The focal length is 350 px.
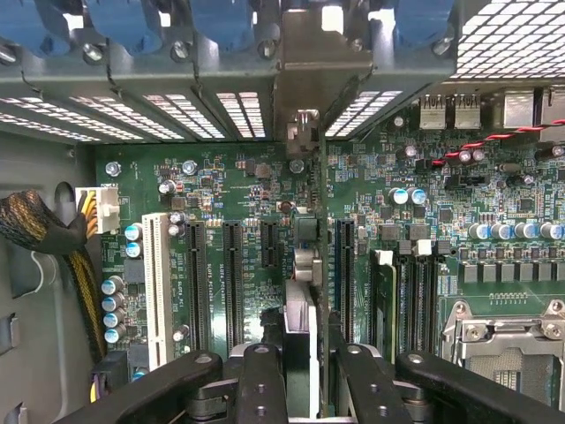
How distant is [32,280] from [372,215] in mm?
166

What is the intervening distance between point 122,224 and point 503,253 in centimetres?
21.3

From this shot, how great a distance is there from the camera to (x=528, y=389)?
19.8 centimetres

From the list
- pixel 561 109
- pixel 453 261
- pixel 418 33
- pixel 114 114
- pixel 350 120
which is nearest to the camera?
pixel 418 33

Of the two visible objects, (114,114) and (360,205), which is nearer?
(114,114)

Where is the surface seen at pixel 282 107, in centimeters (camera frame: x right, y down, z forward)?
(0.0, -3.6, 11.5)

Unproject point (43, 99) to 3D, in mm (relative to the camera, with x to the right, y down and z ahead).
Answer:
(-66, -32, 95)

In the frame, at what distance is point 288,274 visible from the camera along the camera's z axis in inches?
7.62

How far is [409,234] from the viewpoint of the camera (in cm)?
18.8

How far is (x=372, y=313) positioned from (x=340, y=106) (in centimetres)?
12.3

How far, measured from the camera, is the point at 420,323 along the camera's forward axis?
19.4 cm

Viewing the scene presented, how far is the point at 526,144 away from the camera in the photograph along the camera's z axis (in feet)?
0.565

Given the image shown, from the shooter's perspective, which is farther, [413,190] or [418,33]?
[413,190]

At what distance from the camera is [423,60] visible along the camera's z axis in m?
0.081

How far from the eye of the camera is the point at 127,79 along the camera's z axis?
8.3 cm

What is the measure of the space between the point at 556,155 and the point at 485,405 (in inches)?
6.18

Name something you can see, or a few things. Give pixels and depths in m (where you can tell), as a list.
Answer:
- green motherboard (441, 212): 0.191 m
- gpu (302, 291)

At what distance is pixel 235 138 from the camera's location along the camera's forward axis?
0.176 metres
